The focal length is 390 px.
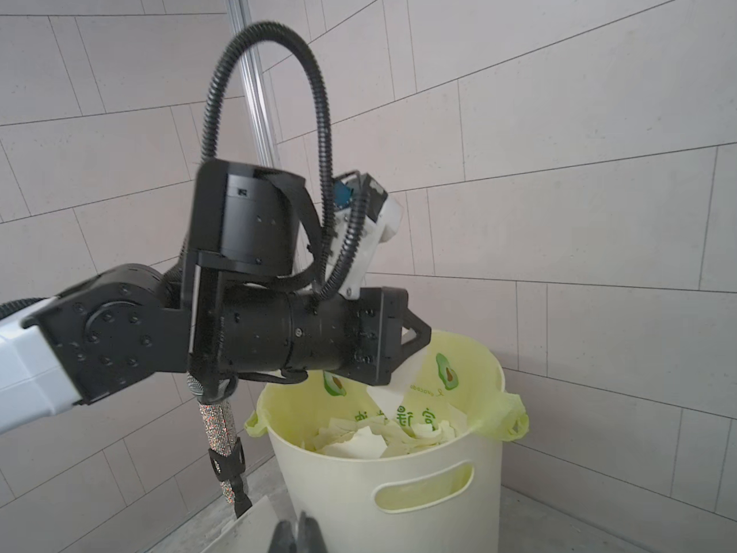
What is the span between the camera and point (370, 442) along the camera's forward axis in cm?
44.2

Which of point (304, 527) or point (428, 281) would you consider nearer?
point (304, 527)

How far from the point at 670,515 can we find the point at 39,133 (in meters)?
0.98

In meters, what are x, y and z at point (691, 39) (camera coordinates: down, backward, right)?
(-0.189, -0.421, 0.273)

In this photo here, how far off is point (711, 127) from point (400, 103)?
0.33 meters

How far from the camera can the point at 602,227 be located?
0.49 meters

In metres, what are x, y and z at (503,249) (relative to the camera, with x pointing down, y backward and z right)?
(-0.030, -0.565, 0.172)

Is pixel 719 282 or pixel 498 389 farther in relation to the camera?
pixel 719 282

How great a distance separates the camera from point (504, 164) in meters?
0.54

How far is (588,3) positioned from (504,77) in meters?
0.09

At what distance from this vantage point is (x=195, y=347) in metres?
0.21

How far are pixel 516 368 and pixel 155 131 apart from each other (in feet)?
2.27

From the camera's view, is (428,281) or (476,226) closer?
(476,226)

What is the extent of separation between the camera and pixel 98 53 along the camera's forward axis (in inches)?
22.84

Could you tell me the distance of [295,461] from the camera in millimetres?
347

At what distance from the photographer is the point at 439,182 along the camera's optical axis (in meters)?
0.60

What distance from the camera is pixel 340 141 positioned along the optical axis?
2.255ft

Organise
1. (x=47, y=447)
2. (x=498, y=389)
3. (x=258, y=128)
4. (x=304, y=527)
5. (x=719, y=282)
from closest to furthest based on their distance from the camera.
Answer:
(x=304, y=527)
(x=498, y=389)
(x=719, y=282)
(x=47, y=447)
(x=258, y=128)

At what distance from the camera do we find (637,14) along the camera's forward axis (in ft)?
1.43

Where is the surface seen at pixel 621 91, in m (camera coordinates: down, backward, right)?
(-0.166, -0.456, 0.240)

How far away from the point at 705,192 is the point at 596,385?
0.23 m

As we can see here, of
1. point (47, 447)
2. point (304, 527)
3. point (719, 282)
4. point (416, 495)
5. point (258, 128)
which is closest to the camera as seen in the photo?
point (304, 527)

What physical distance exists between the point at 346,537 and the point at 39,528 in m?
0.57
